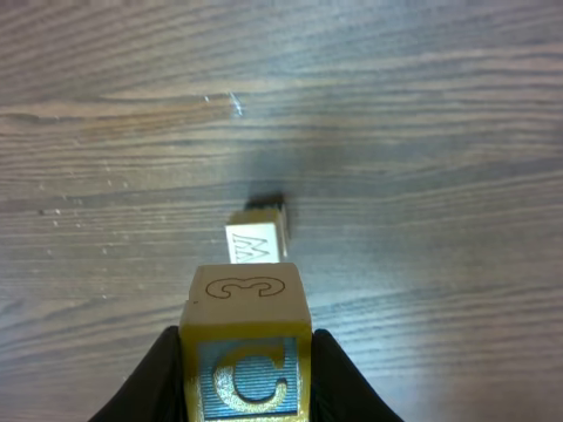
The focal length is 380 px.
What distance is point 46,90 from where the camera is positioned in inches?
10.62

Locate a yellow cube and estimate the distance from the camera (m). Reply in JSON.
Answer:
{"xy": [243, 341], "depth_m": 0.081}

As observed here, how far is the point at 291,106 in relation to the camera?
258 mm

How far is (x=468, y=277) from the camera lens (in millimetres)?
280

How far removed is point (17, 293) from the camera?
1.055ft

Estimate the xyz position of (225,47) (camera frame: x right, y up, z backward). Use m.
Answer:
(-0.037, 0.109, -0.251)

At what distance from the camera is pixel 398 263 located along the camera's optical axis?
282mm

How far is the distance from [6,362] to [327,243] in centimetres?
32.4

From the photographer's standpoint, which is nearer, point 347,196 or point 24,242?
point 347,196

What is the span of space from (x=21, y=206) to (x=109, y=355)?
0.149 metres

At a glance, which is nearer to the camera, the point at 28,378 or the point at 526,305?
the point at 526,305

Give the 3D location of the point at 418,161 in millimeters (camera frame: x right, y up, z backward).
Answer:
(91, 33, -260)

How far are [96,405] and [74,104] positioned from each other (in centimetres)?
27.3

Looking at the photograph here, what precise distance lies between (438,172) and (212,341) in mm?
223

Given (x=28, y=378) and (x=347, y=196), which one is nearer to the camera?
(x=347, y=196)

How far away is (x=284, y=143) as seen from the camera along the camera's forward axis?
0.265m

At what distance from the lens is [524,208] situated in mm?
263

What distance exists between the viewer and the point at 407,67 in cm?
24.5
